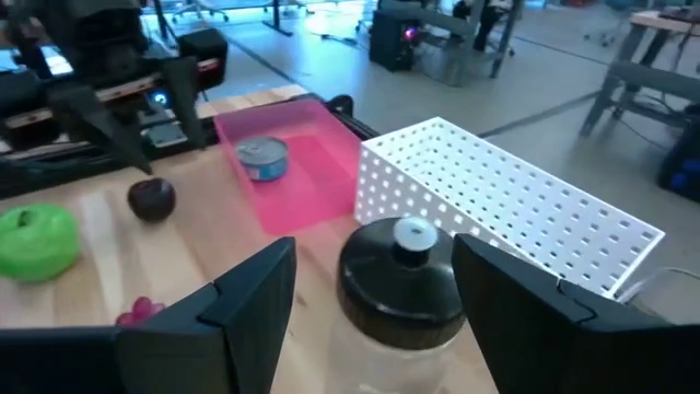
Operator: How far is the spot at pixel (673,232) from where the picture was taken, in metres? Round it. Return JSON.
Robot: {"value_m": 1.88}
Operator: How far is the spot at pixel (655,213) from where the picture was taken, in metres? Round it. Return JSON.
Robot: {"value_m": 2.01}
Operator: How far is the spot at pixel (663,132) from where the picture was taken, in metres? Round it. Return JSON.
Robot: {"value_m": 2.81}
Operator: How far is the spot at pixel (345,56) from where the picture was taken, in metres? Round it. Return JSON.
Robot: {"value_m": 3.87}
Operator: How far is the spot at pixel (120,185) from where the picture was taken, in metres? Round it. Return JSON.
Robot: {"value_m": 0.53}
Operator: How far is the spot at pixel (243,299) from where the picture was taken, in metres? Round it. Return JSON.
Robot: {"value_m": 0.07}
